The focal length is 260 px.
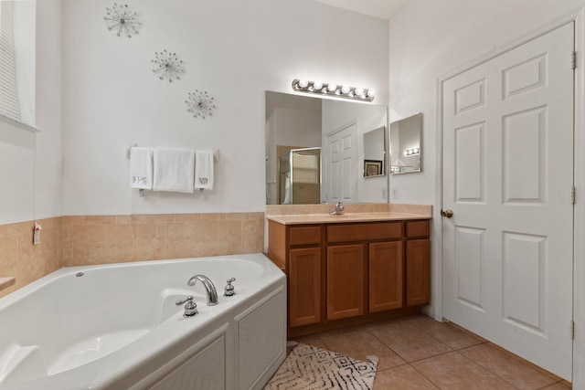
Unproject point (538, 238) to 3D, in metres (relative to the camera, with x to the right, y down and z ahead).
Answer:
(1.45, 0.26, 1.55)

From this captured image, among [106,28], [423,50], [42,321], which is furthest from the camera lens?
[423,50]

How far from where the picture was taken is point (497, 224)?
1.77m

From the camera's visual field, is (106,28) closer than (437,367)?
No

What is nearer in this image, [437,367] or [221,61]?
[437,367]

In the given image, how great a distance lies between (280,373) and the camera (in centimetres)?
155

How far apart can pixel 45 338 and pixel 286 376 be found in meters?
1.30

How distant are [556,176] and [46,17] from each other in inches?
127

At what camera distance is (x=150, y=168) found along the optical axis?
1.97 metres

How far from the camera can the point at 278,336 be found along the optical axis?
5.25 ft

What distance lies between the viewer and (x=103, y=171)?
1958mm

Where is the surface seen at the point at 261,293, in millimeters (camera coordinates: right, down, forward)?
(-165, 533, 1427)

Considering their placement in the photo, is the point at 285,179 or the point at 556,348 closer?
the point at 556,348

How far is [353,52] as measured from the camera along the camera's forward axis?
2.65 metres

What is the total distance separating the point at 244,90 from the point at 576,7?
82.6 inches

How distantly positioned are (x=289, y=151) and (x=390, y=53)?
157cm

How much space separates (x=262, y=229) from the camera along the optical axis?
91.5 inches

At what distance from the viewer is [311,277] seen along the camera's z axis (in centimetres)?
189

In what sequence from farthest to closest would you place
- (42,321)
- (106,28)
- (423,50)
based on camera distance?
(423,50), (106,28), (42,321)

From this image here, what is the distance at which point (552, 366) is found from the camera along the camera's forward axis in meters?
1.49

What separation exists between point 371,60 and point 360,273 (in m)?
2.13

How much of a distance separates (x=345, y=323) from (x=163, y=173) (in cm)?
184

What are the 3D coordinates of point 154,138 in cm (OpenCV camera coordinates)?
(-108, -44, 205)
